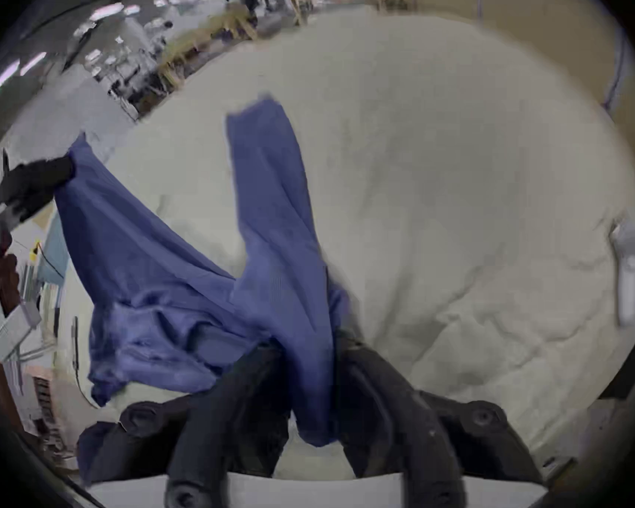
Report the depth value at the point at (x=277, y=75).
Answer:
284 millimetres.
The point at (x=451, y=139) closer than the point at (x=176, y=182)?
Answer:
Yep.
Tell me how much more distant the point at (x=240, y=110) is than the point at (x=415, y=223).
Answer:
123 millimetres.
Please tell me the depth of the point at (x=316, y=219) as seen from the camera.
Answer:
169 millimetres.
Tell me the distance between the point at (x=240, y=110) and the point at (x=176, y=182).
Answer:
152 millimetres.
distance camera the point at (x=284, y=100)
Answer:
243 millimetres.
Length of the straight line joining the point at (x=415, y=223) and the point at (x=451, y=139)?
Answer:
102 millimetres.
